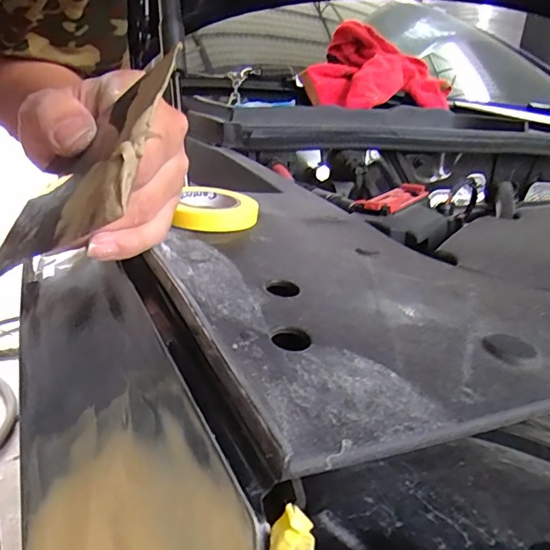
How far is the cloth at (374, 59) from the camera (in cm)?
94.8
